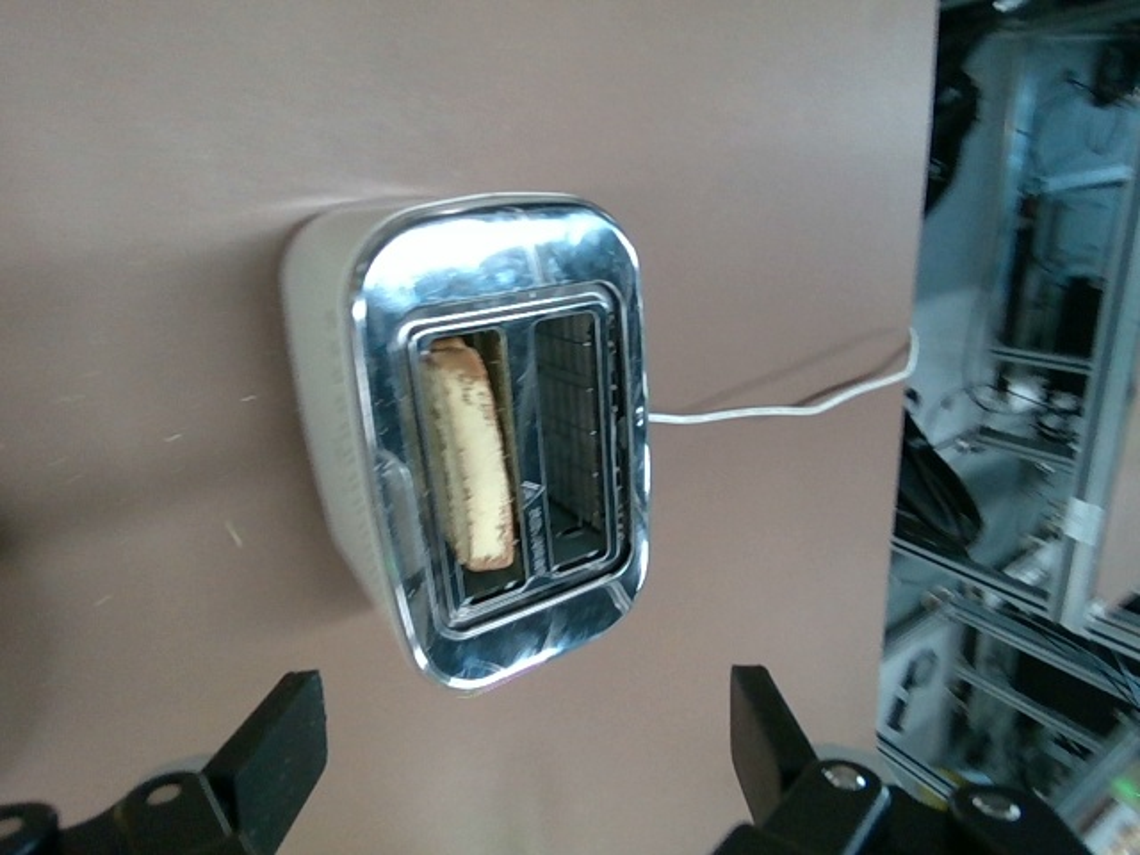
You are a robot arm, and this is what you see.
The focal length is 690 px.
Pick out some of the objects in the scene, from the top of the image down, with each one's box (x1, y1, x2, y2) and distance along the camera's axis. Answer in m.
white chrome toaster: [283, 194, 650, 691]; 0.320 m
bread slice: [426, 338, 515, 572]; 0.303 m

